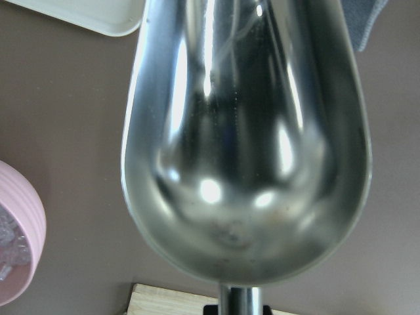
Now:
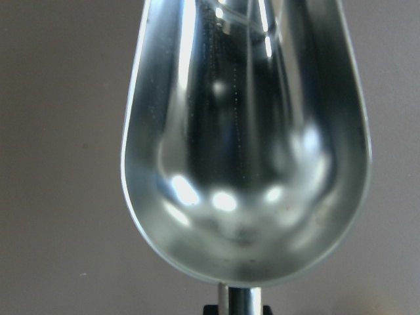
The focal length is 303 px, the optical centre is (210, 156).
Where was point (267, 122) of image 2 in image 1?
moved
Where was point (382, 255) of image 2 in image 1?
[408, 297]
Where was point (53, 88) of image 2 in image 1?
hidden
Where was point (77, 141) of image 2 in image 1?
hidden
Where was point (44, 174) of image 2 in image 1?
hidden
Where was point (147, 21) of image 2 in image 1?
moved
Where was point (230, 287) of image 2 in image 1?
on the gripper
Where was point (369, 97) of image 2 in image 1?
out of view
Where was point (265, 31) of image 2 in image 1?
out of view
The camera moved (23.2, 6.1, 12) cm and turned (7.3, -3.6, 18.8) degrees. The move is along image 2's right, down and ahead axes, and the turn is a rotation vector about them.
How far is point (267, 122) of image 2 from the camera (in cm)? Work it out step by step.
In image 1: it moved, so can't triangulate
Estimated depth ≈ 13.7 cm
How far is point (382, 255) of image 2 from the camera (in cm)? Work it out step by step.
In image 1: (408, 297)
Lens distortion: small
With the camera's turn undone = (408, 297) rotated by (-7.3, 3.6, -18.8) degrees = (495, 270)
Shift in x = 495 − 382 = 113 px
Pixels from centre = 495 − 210 = 285 px
Depth = (focal length × move right − pixels from centre × move ahead) / shift = (303 × 23.2 − 285 × 12) / 113 = (7029.6 − 3420) / 113 = 3609.6 / 113 = 31.9 cm
